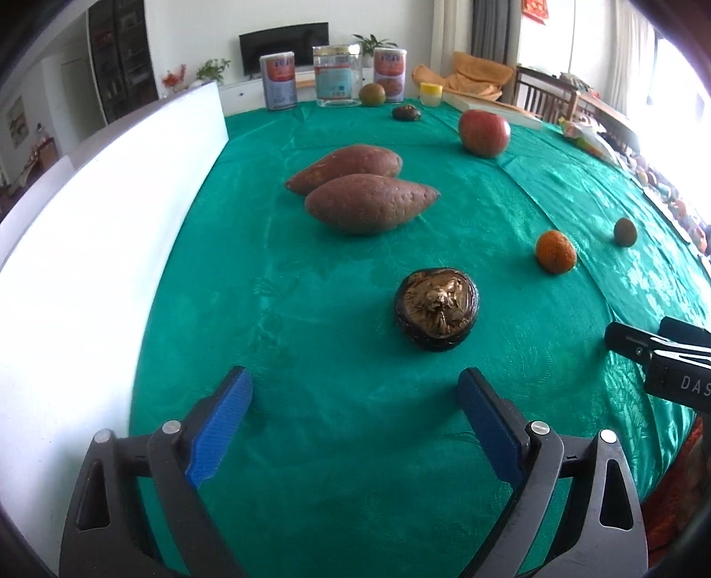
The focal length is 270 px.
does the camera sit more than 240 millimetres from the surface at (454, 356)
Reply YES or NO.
NO
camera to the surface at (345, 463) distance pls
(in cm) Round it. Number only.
9
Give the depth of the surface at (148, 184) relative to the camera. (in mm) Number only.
140
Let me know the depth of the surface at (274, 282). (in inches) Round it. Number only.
6
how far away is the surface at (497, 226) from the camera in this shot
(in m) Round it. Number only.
0.19
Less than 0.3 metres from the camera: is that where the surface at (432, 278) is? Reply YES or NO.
YES
